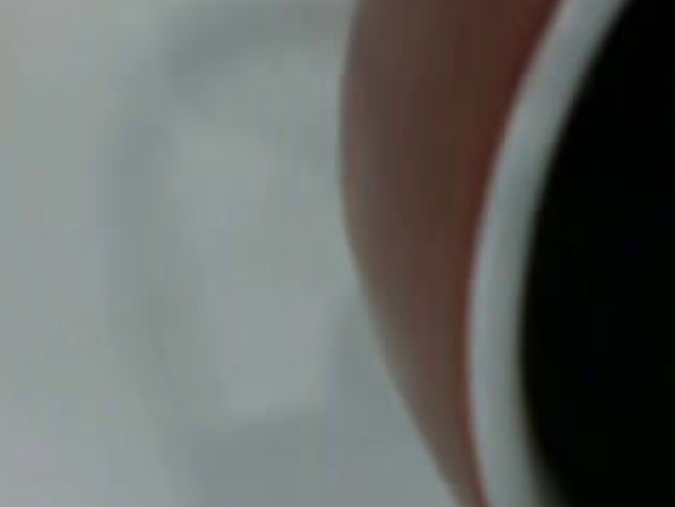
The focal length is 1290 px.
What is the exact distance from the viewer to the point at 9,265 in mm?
185

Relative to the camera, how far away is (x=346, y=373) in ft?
0.62

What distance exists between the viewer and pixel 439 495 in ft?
0.64

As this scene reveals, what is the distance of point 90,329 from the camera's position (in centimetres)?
18.8

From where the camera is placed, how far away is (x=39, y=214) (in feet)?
0.60

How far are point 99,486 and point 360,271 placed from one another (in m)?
0.05

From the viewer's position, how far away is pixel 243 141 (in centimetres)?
18.1

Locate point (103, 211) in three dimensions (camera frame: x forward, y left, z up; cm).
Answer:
(18.3, 3.3, 0.6)

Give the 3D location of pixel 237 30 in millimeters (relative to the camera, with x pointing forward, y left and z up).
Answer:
(177, 13, 30)

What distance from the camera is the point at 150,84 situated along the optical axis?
17.9 centimetres

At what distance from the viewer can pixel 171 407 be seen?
0.628 feet

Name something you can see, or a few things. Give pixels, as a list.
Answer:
- cup [422, 165]
